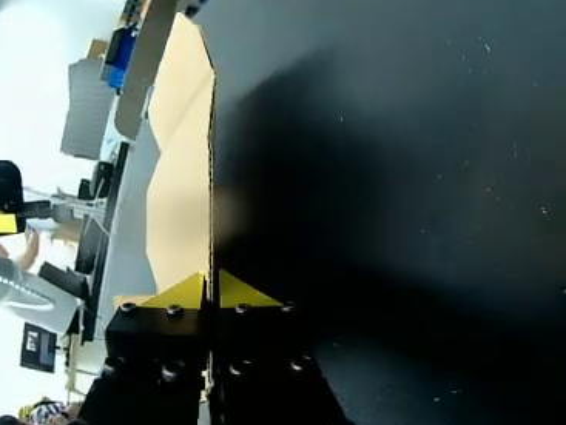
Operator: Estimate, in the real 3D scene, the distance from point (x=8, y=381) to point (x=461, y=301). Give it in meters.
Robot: 4.16 metres
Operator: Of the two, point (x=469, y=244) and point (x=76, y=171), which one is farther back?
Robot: point (x=76, y=171)
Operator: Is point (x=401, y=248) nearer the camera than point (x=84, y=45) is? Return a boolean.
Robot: true
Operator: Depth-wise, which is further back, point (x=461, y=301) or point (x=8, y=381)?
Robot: point (x=8, y=381)
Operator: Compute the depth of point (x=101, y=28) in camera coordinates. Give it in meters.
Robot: 2.61 metres
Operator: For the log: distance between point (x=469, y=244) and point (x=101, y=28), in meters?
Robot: 3.70 metres
